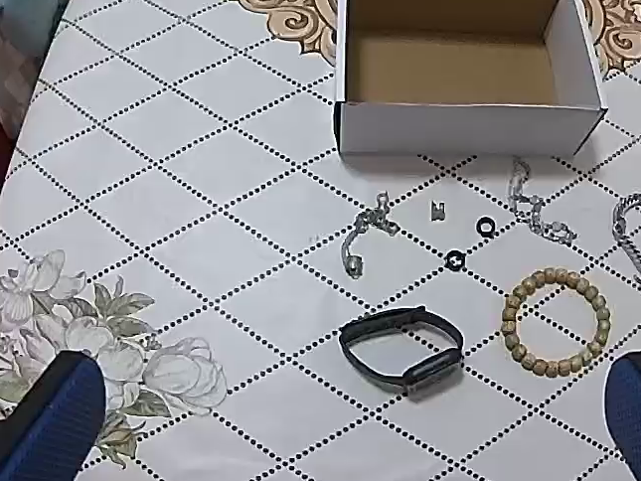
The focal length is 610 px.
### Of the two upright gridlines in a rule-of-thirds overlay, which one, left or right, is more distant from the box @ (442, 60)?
Left.

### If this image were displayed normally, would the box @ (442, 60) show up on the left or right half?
Right.

